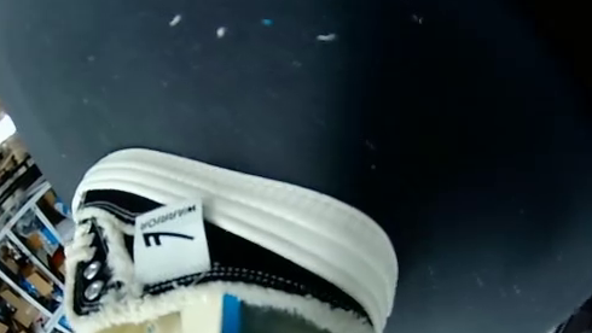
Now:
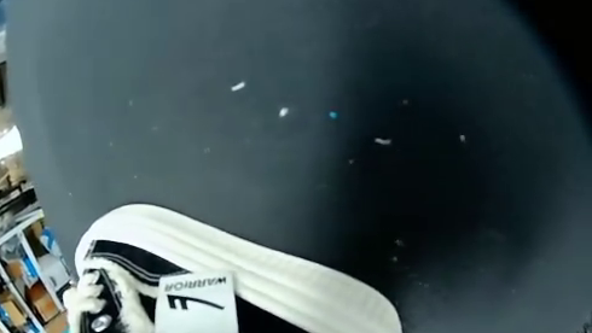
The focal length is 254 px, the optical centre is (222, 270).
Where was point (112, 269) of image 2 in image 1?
[100, 216]
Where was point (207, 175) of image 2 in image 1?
[171, 109]
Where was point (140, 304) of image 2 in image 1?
[124, 246]
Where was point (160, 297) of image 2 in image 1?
[136, 236]
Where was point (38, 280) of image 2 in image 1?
[59, 246]
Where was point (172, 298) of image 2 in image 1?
[146, 236]
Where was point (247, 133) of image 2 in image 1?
[195, 60]
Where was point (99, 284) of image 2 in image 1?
[91, 232]
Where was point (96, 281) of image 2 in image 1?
[88, 230]
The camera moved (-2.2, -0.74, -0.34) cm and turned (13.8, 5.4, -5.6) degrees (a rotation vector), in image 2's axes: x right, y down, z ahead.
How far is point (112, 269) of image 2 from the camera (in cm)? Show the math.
Same point in image 1: (100, 216)
Lens distortion: too large to triangulate
Depth by eye ≈ 14.3 cm
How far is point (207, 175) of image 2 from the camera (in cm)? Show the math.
Same point in image 1: (171, 109)
Lens distortion: too large to triangulate
Depth by eye ≈ 12.4 cm
